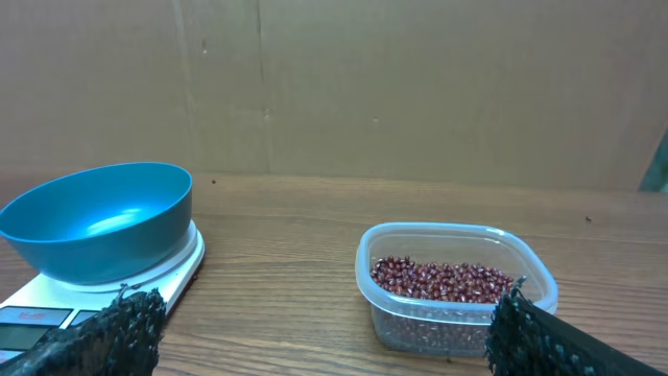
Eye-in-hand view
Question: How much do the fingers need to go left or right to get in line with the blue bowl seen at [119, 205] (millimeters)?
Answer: Left 260 mm.

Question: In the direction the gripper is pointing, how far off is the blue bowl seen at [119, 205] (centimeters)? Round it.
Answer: Approximately 29 cm.

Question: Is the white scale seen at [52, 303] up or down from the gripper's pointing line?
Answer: Down.

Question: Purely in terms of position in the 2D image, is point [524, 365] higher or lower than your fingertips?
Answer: Lower.

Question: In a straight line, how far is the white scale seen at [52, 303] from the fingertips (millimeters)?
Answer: Approximately 347 mm.

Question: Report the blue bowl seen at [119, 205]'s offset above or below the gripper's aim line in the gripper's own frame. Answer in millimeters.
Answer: Down 120 mm.

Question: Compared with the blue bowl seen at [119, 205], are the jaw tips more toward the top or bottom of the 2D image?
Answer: Bottom.

